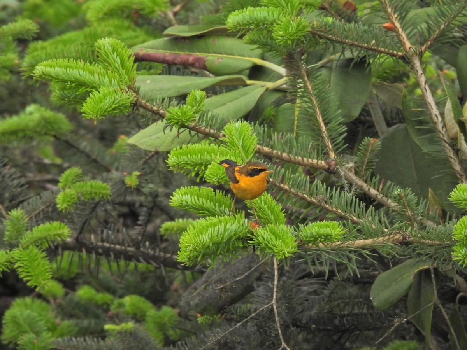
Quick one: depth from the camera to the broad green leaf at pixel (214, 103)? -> Somewhere near 1290 mm.
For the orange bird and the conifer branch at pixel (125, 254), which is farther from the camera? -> The more distant is the conifer branch.
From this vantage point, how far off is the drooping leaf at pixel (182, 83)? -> 1312 mm, roughly.
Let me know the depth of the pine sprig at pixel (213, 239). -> It's about 973 mm away.
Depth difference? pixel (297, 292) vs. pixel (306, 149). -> Approximately 237 mm.
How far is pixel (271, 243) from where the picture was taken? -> Depth: 971 mm.
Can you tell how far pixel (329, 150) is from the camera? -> Close to 1177 mm.
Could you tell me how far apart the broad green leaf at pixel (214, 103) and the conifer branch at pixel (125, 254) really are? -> 417 mm or so.
